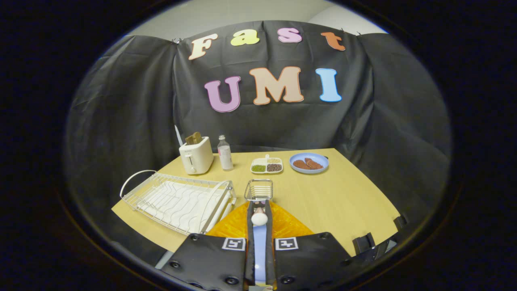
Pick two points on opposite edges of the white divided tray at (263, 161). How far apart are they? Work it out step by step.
Real size ≈ 15.8 cm
Edge pixels: (251, 164), (282, 163)
Apparent size = √((282 - 251)² + (164 - 163)²) = 31 px
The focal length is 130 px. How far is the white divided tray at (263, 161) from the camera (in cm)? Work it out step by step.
Distance = focal length · real size / apparent size = 130 · 15.8 / 31 = 66.3 cm
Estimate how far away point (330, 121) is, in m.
0.815
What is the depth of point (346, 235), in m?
0.222
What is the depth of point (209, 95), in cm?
88.1
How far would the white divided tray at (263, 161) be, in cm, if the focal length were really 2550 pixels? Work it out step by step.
Distance = focal length · real size / apparent size = 2550 · 15.8 / 31 = 1299.7 cm
